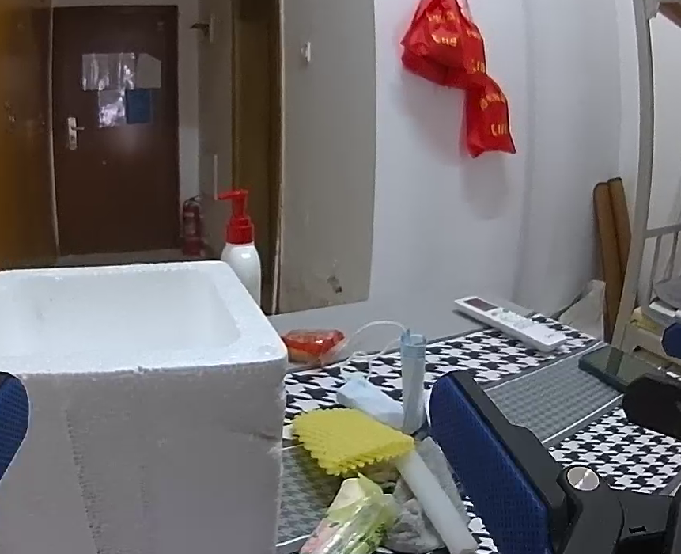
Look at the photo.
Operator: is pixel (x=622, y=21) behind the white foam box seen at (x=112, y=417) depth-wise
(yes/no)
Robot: Yes.
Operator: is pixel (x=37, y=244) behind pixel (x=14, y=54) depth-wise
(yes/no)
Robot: Yes.
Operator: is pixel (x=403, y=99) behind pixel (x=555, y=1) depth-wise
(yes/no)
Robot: No.
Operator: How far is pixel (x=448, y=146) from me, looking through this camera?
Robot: Around 5.5 feet.
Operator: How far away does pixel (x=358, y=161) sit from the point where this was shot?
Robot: Around 5.4 feet.
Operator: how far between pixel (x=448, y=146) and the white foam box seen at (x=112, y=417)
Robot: Around 5.4 feet.
